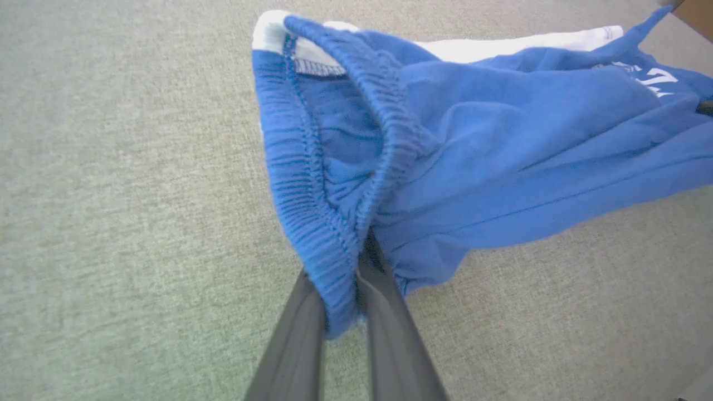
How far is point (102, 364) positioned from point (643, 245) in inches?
10.76

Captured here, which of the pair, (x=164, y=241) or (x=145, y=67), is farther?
(x=145, y=67)

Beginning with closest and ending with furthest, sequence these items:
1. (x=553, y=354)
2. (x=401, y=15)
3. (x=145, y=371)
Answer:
1. (x=145, y=371)
2. (x=553, y=354)
3. (x=401, y=15)

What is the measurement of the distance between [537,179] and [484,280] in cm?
5.6

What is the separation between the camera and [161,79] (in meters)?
0.144

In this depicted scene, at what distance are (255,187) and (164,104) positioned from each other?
0.068m

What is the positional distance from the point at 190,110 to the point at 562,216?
195 millimetres

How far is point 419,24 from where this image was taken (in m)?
0.203

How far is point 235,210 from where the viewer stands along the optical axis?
0.121 metres

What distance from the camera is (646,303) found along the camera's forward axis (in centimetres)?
14.1

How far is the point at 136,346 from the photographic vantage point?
98 mm

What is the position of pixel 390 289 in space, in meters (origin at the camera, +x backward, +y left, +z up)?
(-0.073, -0.009, -0.020)

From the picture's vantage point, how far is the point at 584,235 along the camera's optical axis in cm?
14.9

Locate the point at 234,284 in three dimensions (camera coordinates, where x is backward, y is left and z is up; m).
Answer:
(-0.111, 0.049, -0.029)

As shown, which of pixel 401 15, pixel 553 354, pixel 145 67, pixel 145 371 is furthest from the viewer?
pixel 401 15

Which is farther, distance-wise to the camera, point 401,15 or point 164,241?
point 401,15

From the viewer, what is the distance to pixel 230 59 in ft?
0.514

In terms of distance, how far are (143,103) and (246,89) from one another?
0.167 ft

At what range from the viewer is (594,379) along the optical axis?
12.2 centimetres

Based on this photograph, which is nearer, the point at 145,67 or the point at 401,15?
the point at 145,67

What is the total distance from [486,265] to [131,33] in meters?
0.243

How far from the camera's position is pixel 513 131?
0.129 meters

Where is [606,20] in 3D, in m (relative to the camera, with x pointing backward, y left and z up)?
(-0.281, -0.276, 0.212)
